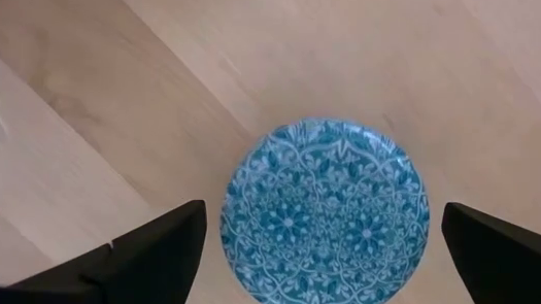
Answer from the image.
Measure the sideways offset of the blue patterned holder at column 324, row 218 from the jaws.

Left by 0.3 centimeters.

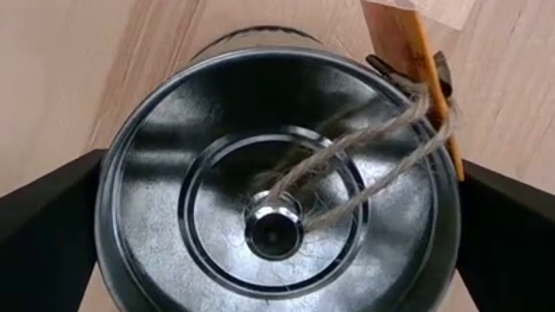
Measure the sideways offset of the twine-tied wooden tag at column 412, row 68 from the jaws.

Right by 2.9 centimeters.

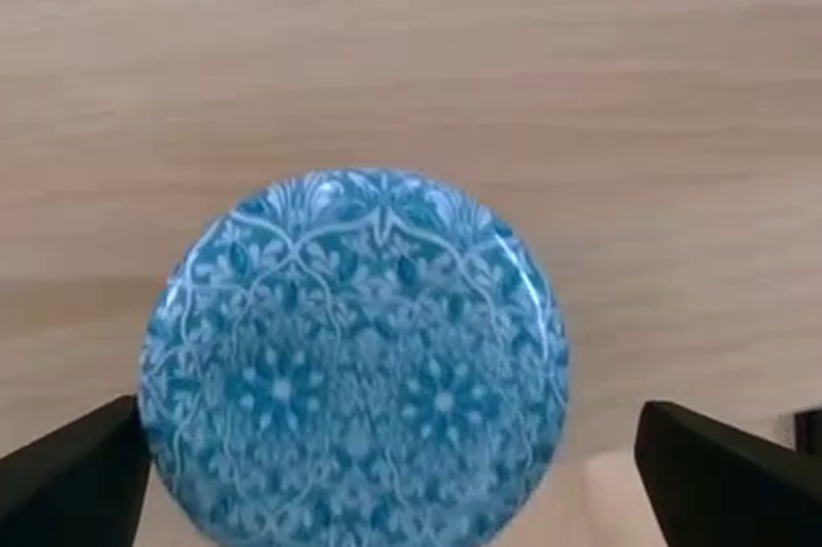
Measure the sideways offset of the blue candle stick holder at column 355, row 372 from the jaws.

Left by 0.8 centimeters.

